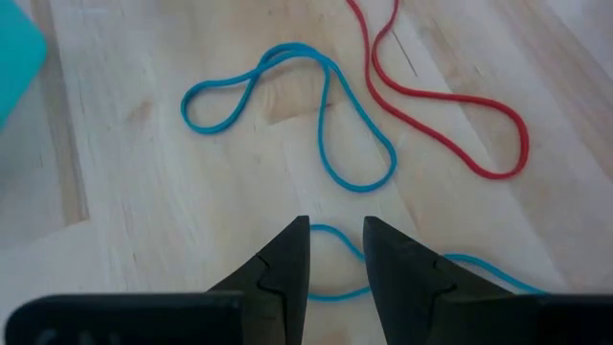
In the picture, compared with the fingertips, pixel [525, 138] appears higher.
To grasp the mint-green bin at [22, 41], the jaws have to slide left.
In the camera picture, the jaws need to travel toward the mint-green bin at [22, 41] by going up.
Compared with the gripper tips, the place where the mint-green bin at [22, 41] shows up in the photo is higher.
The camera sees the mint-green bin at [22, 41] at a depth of 14.5 cm.
